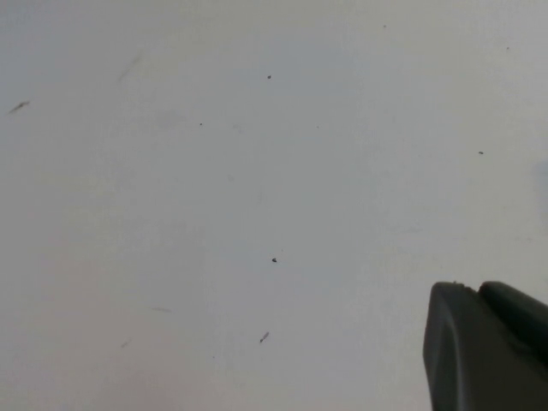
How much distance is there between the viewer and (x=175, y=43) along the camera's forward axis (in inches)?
19.06

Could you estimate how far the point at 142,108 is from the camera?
406mm

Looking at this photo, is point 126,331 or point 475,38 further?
point 475,38

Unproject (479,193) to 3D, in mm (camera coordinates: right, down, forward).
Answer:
(128, -15, 322)

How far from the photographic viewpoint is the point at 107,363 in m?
0.246

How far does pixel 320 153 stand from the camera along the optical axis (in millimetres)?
357

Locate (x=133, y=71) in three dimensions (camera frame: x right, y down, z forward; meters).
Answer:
(-0.118, -0.125, 0.449)

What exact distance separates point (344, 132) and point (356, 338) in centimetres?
17.3

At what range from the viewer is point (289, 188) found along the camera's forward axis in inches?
13.06

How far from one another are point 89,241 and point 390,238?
0.570 feet

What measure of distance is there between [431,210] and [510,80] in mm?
176

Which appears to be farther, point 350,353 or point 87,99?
point 87,99

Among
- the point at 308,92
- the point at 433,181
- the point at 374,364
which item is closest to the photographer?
the point at 374,364

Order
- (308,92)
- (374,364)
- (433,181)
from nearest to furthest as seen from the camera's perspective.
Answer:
(374,364)
(433,181)
(308,92)

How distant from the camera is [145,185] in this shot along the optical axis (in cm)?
33.9

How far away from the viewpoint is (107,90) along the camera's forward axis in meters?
0.427

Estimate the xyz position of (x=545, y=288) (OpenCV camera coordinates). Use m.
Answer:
(0.140, 0.036, 0.267)

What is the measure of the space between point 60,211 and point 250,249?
0.124 metres

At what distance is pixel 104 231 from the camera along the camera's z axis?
30.9 centimetres

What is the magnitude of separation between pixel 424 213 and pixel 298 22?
0.917ft

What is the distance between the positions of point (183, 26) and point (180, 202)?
0.849 feet

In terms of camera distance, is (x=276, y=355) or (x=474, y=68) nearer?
(x=276, y=355)

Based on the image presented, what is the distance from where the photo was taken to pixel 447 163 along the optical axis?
34.4 cm
